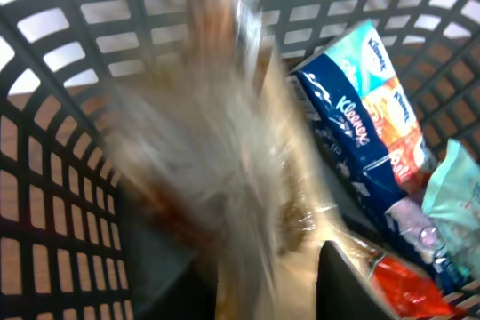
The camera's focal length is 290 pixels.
<question>Would the hand remain short of the basket located at (36, 140) following a 4 centimeters forward move along its axis?</question>
<answer>Yes</answer>
<question>Euclidean distance, fingertips → the teal packet located at (464, 205)?</question>
<answer>Around 22.1 centimeters, I'd say.</answer>
<question>Test item: indicate whether the basket located at (36, 140) is located left or right of the gripper.</question>
<answer>Easy: left.</answer>
<question>Estimate the vertical offset, in the gripper frame, from the end-effector axis to the basket located at (36, 140).</question>
<answer>Shift 0.4 centimeters up to line up.</answer>
